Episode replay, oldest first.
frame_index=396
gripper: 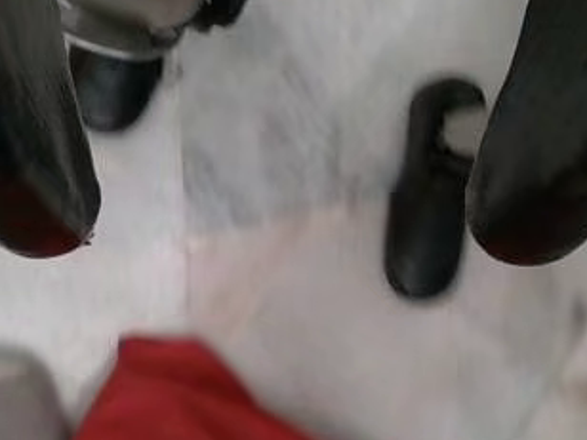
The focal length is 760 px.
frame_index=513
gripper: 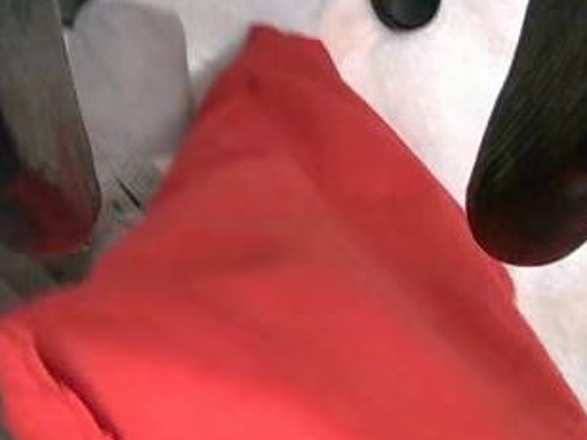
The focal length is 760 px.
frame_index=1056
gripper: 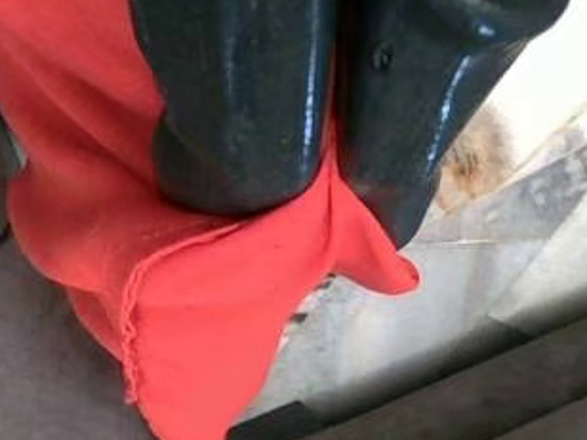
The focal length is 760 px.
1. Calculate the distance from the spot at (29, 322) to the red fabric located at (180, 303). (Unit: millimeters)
198mm
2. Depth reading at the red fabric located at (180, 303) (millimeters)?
85mm
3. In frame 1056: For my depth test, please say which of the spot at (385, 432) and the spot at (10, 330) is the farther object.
the spot at (385, 432)
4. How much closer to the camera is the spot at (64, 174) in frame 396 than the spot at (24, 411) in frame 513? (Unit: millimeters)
58mm
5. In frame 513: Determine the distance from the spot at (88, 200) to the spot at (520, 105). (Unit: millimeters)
55mm
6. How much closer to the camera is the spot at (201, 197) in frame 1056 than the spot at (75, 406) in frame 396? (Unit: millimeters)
510mm
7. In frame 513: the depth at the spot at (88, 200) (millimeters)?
98mm
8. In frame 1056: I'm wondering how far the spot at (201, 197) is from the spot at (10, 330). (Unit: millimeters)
206mm
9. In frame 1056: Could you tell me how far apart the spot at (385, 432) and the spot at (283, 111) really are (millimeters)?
990mm
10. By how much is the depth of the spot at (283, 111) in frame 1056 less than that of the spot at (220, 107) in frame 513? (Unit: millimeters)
464mm
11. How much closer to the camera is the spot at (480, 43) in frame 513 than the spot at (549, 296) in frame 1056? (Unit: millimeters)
487mm
